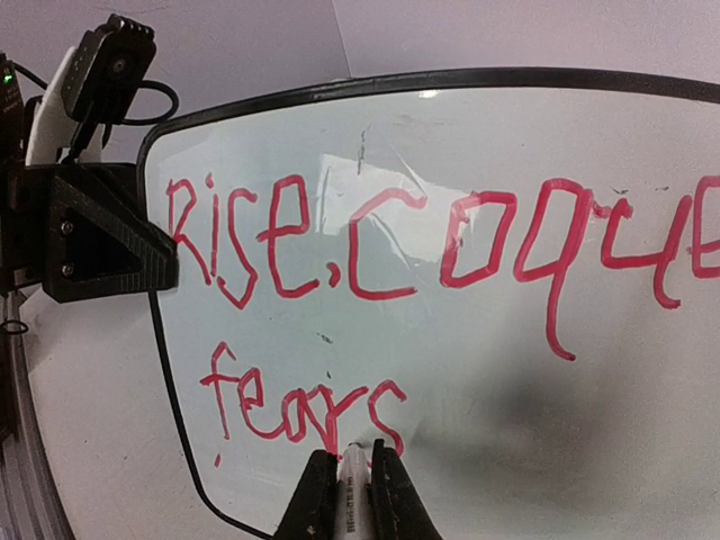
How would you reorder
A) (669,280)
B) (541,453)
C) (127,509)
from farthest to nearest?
1. (127,509)
2. (541,453)
3. (669,280)

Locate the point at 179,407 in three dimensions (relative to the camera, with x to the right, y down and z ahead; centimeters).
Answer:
(-8.5, 6.8, 17.2)

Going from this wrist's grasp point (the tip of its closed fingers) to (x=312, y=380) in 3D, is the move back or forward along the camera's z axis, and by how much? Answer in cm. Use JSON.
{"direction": "forward", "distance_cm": 4.0}

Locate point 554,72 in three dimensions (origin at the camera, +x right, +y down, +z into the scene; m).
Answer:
(0.053, -0.052, 0.083)

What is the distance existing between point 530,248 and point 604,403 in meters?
0.053

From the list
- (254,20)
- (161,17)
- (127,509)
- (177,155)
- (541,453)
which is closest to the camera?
(541,453)

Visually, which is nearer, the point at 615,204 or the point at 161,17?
the point at 615,204

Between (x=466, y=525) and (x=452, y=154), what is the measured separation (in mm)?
132

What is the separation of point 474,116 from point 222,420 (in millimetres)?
156

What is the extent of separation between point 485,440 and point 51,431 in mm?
380

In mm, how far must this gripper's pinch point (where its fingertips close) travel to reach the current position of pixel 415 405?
33

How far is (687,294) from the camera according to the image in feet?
0.259

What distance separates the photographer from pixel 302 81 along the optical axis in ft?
2.241

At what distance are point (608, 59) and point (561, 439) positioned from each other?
1.669 ft

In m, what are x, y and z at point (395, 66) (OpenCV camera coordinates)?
(0.083, -0.380, 0.655)

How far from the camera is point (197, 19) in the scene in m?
0.492

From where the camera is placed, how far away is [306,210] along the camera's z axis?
12.1 centimetres

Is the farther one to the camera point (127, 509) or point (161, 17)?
point (161, 17)

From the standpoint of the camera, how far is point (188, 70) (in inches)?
20.59

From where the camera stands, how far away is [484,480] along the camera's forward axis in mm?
115

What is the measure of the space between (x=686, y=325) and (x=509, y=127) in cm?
7.6

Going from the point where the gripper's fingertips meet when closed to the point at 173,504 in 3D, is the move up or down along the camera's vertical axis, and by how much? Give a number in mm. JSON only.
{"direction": "down", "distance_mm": 109}

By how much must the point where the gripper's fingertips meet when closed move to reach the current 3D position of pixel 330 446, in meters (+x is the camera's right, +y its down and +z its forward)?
(-0.010, 0.016, 0.045)

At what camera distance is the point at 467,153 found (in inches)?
3.86

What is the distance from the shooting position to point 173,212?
145 mm

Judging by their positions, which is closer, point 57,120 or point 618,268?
point 618,268

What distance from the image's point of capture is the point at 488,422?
0.110 meters
